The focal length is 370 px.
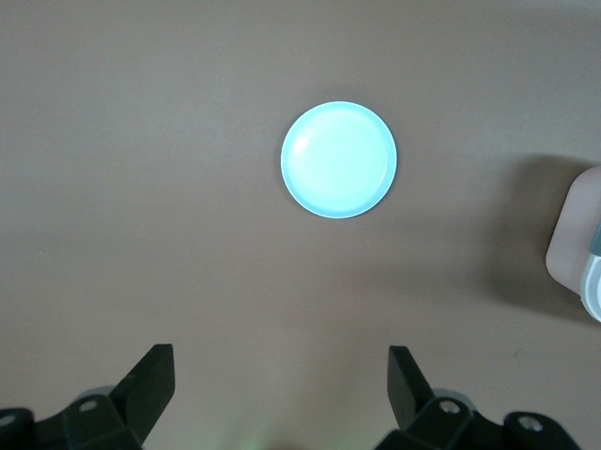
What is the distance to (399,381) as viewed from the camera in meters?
0.132

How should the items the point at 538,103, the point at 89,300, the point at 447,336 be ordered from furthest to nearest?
the point at 89,300 → the point at 447,336 → the point at 538,103

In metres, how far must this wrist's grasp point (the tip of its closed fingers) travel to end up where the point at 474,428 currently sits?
0.087

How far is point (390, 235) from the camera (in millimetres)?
616

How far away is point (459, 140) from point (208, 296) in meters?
0.507

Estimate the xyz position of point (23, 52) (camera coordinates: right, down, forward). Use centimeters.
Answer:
(-47.4, -29.9, 61.3)

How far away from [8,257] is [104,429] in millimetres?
770

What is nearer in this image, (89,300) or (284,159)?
(284,159)

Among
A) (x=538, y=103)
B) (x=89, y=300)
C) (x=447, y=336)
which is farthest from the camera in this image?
(x=89, y=300)

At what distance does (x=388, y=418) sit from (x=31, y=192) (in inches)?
30.42

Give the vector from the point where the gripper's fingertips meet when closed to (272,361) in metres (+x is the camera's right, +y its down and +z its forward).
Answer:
(-0.046, 0.182, 0.505)

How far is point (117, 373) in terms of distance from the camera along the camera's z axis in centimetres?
69.8

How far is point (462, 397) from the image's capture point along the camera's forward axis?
652 mm

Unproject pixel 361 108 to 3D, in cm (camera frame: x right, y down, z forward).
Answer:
(9.0, -18.9, 56.9)

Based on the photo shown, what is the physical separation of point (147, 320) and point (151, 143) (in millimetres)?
322

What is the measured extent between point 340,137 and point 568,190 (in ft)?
1.227

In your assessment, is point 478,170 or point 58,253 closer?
point 478,170

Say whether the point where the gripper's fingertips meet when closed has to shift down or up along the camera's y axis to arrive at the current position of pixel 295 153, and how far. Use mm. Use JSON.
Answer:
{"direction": "up", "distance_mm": 186}

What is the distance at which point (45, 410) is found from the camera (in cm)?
72.3

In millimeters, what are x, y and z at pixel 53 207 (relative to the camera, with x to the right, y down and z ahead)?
(-454, -39, 654)

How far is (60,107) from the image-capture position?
2.046ft

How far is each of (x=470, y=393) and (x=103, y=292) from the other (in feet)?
2.282

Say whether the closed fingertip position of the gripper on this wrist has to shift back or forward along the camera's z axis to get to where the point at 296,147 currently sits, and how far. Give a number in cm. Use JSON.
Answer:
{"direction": "forward", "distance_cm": 43.0}

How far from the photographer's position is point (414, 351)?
0.646 m

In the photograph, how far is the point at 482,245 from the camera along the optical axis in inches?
23.90

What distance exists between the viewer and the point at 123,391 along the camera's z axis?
0.115 m
